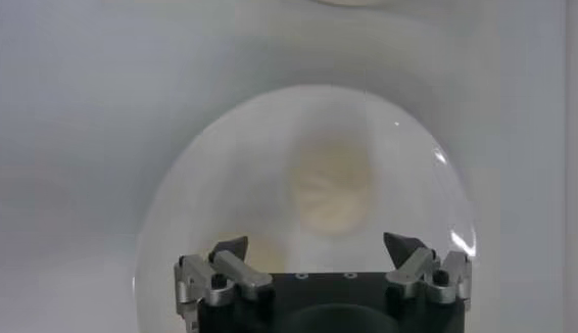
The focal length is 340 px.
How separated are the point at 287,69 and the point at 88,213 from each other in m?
0.205

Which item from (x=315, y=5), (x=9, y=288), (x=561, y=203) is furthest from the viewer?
(x=561, y=203)

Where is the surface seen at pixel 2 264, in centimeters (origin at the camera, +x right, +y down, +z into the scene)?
(-20.4, 6.9, 25.0)

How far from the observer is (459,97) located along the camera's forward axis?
0.377 metres

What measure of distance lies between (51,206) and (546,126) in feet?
1.768

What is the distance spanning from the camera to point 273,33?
31.4 centimetres

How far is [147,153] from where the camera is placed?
28.0 centimetres

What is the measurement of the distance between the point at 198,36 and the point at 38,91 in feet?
0.421

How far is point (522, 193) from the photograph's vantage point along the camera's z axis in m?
0.403

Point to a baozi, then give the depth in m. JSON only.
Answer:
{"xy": [329, 186], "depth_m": 0.320}

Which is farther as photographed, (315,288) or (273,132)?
(273,132)

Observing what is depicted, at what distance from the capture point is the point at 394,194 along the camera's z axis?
1.110 feet

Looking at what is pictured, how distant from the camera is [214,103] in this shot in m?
0.297

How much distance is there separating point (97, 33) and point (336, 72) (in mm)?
208

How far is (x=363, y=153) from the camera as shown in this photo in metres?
0.328

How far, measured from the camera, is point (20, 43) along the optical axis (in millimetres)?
258

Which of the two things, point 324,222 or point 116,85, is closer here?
point 116,85

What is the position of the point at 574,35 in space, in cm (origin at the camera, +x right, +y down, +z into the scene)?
(37.8, -17.4, 42.6)

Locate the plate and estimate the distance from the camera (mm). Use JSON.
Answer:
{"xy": [208, 176], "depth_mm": 284}
